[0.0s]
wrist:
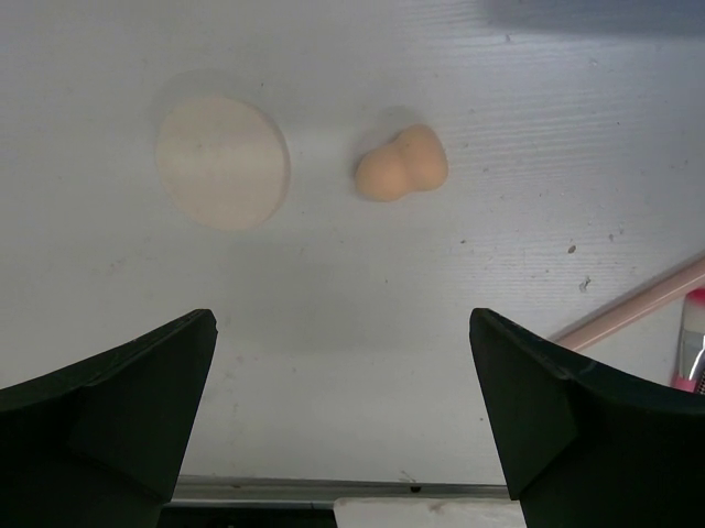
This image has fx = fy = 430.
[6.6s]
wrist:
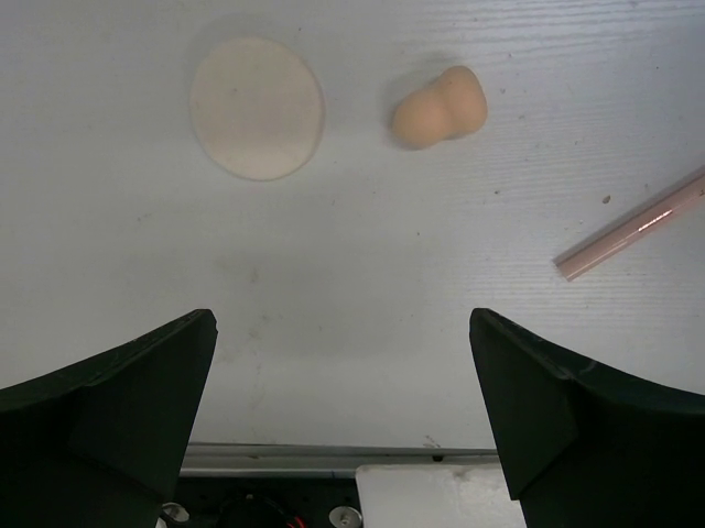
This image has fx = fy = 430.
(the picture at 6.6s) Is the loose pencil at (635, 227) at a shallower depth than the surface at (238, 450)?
Yes.

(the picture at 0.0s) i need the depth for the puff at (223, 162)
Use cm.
Along the camera's viewing axis, the puff at (223, 162) is 27.6 cm out.

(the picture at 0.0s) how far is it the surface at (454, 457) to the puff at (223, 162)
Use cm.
A straight line from the surface at (454, 457) to the puff at (223, 162) would be 28.9 cm long.

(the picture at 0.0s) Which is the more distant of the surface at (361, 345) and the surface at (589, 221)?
Of the surface at (361, 345) and the surface at (589, 221), the camera is farther from the surface at (361, 345).

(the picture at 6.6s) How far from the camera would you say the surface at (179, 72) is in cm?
The surface at (179, 72) is at a depth of 28.1 cm.

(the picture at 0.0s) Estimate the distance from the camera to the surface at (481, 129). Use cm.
The surface at (481, 129) appears at a camera distance of 25.9 cm.

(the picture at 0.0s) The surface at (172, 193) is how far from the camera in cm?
The range from the camera to the surface at (172, 193) is 28.8 cm.

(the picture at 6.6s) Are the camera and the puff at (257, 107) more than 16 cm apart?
Yes.

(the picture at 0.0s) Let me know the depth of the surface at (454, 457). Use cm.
The surface at (454, 457) is at a depth of 35.3 cm.

